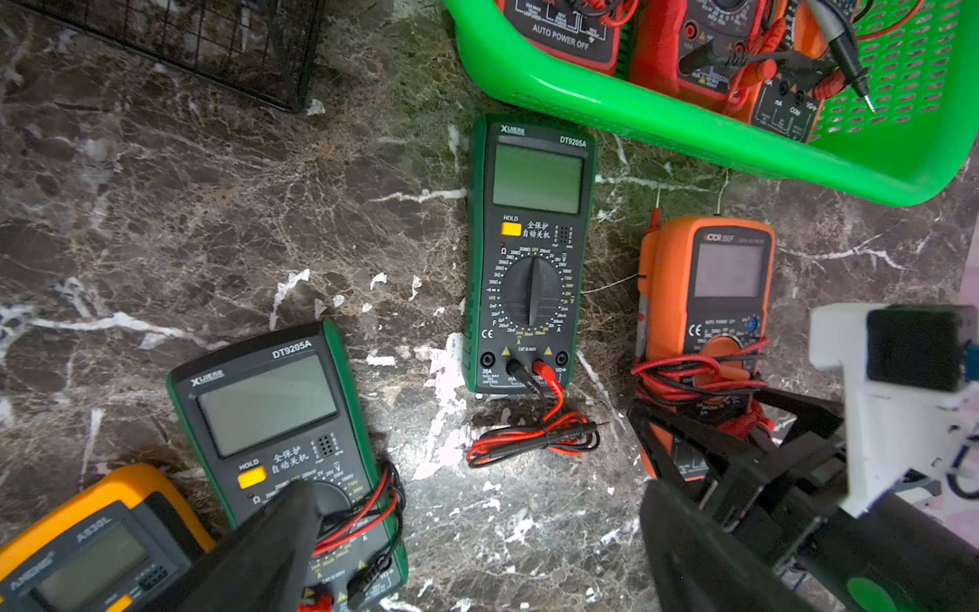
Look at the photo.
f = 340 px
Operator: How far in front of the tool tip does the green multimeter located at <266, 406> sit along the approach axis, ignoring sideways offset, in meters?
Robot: approximately 0.084 m
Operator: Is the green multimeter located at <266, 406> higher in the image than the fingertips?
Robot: yes
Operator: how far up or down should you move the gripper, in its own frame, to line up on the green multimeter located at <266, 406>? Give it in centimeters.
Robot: down by 4.5 cm
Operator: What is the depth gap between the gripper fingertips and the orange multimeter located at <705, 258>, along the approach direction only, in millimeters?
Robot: approximately 150 mm
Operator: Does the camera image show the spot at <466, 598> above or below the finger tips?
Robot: below
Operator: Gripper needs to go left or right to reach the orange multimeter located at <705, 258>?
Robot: right
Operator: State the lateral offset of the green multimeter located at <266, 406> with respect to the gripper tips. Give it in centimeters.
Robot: left by 11.7 cm
